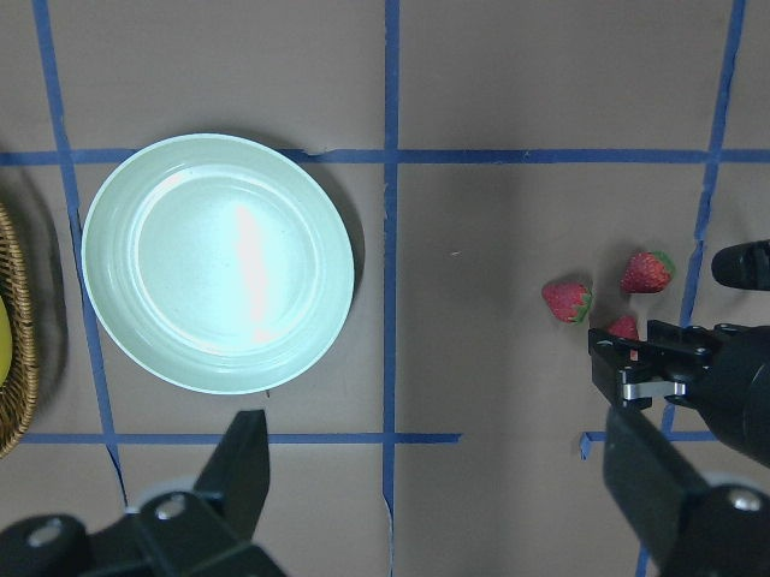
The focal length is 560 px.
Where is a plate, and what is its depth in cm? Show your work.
Pixel: (218, 255)
Edges: (83, 264), (353, 264)
Size in pixels = 353 - 83 = 270 px
Physical size: about 19.8 cm
Distance from the camera = focal length * physical size / size in pixels = 560 * 19.8 / 270 = 41.1 cm
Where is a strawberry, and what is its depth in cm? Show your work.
Pixel: (568, 299)
Edges: (546, 302), (590, 302)
Size in pixels = 590 - 546 = 44 px
Physical size: about 3.2 cm
Distance from the camera = focal length * physical size / size in pixels = 560 * 3.2 / 44 = 40.7 cm
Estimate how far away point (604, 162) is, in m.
0.417
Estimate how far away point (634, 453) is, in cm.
12.7
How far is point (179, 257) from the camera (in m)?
0.429
